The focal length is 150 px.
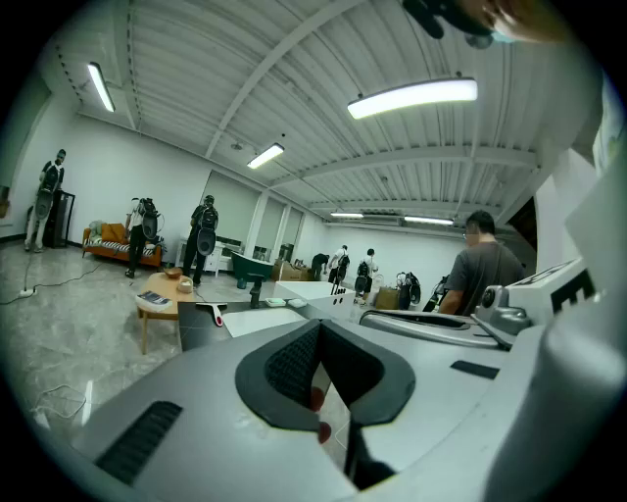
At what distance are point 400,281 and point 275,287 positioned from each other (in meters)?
3.001

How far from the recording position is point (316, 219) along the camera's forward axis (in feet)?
18.703

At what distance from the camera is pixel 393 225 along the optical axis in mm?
4259

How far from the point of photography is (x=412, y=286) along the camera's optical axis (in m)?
3.099

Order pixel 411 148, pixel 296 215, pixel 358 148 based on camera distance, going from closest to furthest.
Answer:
pixel 411 148 → pixel 358 148 → pixel 296 215

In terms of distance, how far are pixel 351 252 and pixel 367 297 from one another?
178.7 centimetres

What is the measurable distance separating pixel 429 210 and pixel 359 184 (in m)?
1.754

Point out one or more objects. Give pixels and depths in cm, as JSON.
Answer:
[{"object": "squeegee", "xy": [217, 314], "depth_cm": 51.3}]

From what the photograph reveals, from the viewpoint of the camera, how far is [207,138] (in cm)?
221.8

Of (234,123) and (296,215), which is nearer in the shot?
(234,123)

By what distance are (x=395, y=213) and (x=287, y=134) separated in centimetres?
357.2

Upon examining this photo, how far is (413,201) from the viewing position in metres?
3.069

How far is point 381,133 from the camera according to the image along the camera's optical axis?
1615 mm

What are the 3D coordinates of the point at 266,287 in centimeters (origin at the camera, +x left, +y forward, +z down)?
(119.5, 337.5, 92.3)

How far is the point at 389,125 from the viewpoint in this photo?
55.77 inches

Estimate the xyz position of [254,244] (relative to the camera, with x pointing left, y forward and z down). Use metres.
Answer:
(1.854, 4.174, -0.138)

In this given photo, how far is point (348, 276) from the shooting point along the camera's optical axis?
504.6 centimetres

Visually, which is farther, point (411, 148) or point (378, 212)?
point (378, 212)
